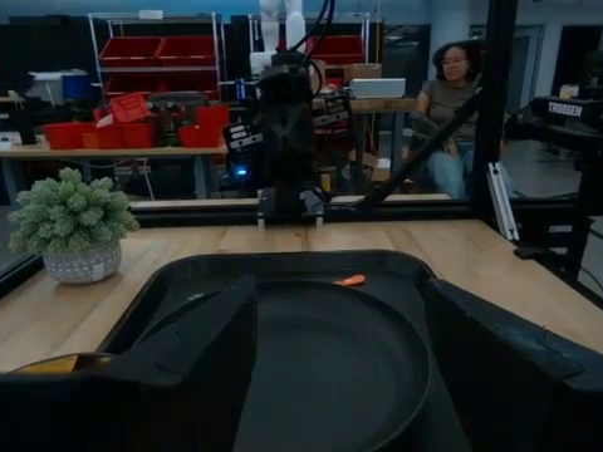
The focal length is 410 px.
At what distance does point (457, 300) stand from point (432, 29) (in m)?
5.18

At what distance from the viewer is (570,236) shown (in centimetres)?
74.3

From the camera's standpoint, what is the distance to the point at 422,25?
452.2cm

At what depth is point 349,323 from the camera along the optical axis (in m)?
0.42

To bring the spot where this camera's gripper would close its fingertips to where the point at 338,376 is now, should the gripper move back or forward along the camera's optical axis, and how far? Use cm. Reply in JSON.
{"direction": "forward", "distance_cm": 24.0}

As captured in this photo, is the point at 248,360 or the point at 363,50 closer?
the point at 248,360

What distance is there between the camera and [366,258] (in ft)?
1.86

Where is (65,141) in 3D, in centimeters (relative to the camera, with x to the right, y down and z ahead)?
(-127.6, -46.0, 223.9)

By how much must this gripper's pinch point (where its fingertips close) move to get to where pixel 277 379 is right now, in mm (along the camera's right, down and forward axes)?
(-34, 112, 240)

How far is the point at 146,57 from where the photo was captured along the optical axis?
13.466ft

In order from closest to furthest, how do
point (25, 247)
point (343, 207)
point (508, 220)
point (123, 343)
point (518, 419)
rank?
point (518, 419) → point (123, 343) → point (25, 247) → point (508, 220) → point (343, 207)

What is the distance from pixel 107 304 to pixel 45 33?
505.3 cm

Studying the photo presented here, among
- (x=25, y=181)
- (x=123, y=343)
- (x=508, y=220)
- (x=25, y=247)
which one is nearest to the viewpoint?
(x=123, y=343)

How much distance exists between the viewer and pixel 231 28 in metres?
4.03

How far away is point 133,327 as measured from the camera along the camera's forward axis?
0.43 metres

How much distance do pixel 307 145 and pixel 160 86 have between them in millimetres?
4120

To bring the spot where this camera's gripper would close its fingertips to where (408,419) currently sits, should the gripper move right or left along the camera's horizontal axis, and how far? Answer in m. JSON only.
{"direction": "right", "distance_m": 0.057}

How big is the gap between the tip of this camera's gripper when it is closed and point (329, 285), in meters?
0.34

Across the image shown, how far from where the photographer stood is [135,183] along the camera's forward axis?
2830mm

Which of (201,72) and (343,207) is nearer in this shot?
(343,207)

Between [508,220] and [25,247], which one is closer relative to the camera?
[25,247]

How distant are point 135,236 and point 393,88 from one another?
1.85 m

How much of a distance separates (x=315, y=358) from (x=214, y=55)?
421.0 centimetres

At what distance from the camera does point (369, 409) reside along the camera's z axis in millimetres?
305

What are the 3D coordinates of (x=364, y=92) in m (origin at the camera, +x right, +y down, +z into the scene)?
(0.353, -0.739, 2.239)

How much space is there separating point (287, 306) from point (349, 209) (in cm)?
36.2

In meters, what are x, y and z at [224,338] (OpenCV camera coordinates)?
(-0.014, 0.020, 0.073)
